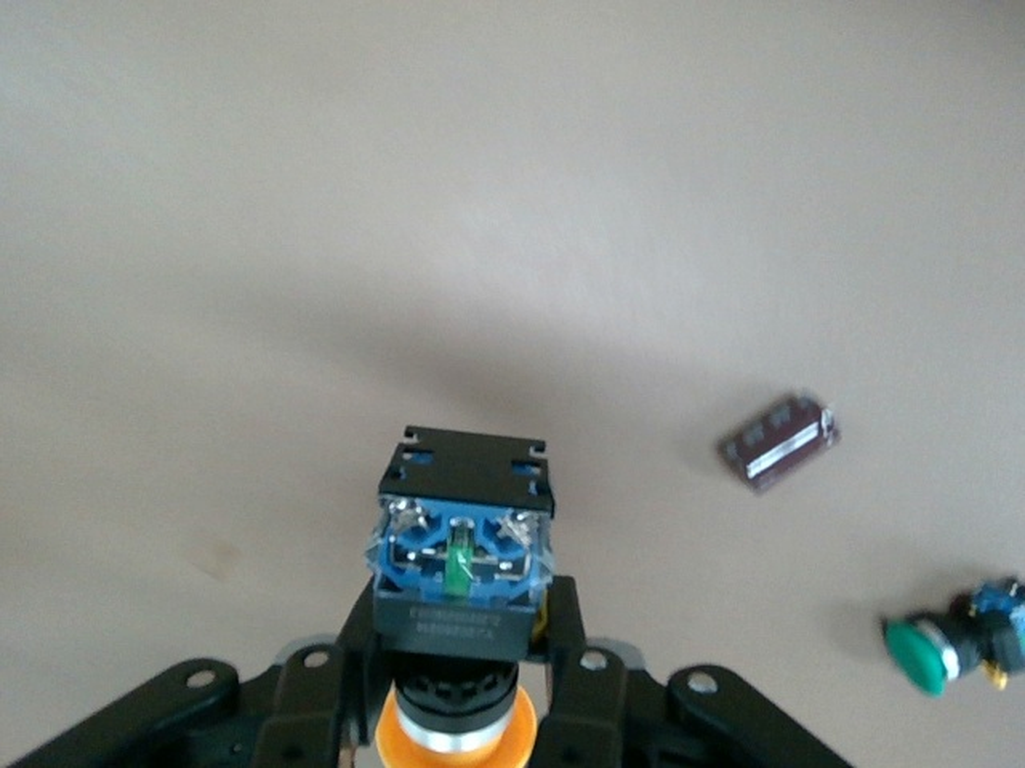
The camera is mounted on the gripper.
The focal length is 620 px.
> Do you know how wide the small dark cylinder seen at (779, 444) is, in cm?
Around 3.2 cm, I'd say.
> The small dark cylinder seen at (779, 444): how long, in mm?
Roughly 57 mm at its longest.
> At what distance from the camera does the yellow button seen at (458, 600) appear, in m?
0.130 m.
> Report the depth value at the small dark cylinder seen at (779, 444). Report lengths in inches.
Estimated at 12.1 in.
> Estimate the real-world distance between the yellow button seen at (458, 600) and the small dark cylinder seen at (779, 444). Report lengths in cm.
Best guess: 22.9 cm.
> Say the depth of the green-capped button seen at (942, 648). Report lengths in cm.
Approximately 31.9 cm.
